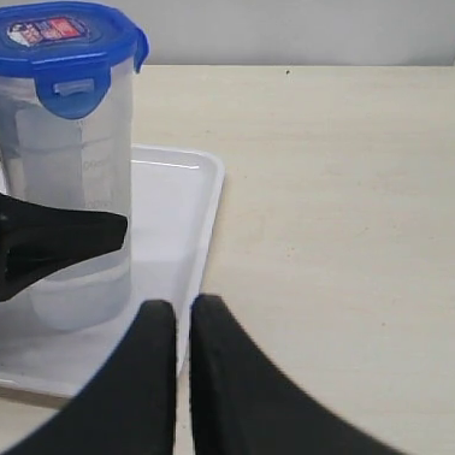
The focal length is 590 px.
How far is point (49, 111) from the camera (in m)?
0.258
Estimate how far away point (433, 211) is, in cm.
46.5
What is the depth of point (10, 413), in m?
0.318
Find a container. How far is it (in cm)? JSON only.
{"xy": [52, 66], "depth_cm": 24.5}
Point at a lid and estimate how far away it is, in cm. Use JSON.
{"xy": [61, 45], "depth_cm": 25.7}
